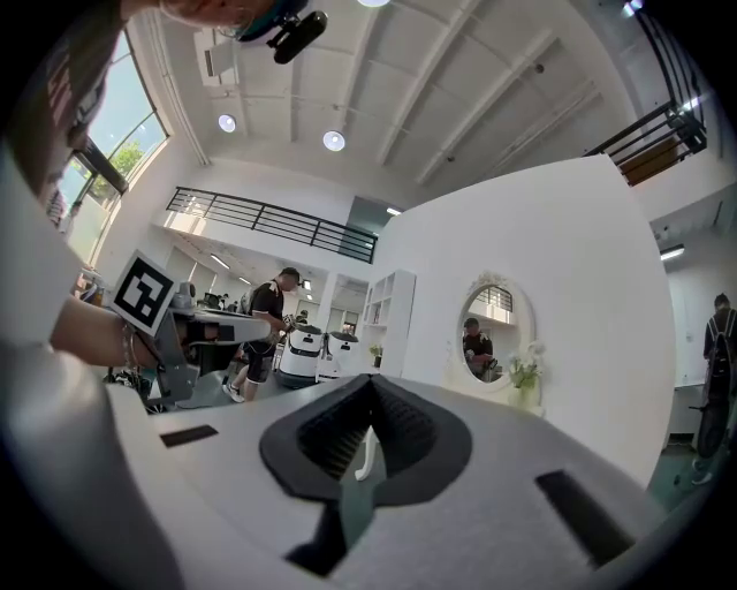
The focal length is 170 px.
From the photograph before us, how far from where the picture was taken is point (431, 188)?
5.205m

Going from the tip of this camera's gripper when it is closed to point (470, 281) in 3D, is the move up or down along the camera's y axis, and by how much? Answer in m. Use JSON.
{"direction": "up", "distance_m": 0.100}

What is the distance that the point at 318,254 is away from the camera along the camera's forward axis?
3.838 metres

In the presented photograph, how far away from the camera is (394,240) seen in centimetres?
311.4

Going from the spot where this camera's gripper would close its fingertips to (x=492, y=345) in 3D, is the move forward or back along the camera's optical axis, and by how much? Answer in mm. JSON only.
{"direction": "forward", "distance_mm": 745}

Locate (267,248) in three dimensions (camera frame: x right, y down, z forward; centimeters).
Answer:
(-230.1, -88.6, 345.8)

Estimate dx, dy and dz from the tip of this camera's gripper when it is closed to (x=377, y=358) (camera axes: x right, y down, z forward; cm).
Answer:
(7.1, 73.2, 172.7)

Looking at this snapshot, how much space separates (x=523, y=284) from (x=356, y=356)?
2.248 metres

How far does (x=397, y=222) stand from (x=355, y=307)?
274.1 centimetres

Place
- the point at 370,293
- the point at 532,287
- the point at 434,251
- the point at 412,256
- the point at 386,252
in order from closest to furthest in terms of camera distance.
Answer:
1. the point at 532,287
2. the point at 434,251
3. the point at 412,256
4. the point at 370,293
5. the point at 386,252

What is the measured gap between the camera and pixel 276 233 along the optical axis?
3.626 meters

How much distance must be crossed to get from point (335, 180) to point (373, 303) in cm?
399.1

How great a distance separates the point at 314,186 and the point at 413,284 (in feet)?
13.716

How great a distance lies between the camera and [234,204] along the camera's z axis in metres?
3.318

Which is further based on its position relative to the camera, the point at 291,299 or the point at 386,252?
the point at 291,299

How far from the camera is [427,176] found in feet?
15.710

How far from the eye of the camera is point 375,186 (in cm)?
483.8

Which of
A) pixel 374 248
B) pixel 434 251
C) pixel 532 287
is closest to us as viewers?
pixel 532 287

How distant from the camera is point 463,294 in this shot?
1190mm

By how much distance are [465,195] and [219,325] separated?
1.900 m

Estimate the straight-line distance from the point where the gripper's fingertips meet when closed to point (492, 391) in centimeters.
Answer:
96.8

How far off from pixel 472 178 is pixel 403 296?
199.65 inches

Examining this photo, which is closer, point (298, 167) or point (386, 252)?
point (386, 252)

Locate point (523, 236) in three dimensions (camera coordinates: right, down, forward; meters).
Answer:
(0.889, -0.300, 0.797)

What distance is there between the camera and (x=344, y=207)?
14.648 feet

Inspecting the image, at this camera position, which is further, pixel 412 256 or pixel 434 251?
pixel 412 256

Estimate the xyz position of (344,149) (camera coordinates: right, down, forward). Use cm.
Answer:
(-82.1, -431.5, 449.3)
